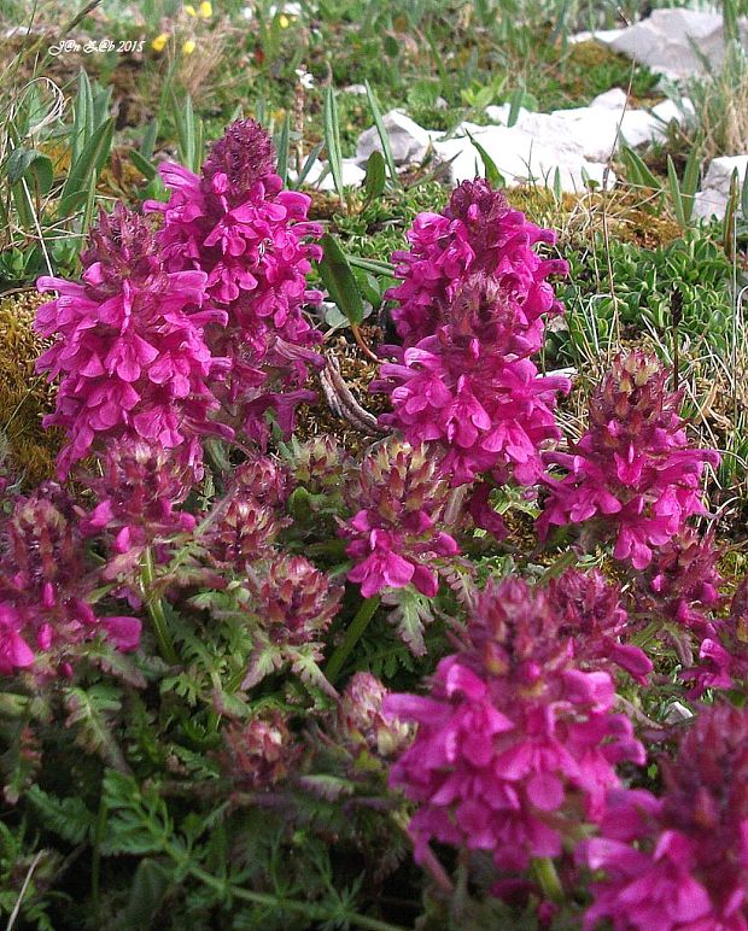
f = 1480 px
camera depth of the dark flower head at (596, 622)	34.4 cm
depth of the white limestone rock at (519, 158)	66.0 cm
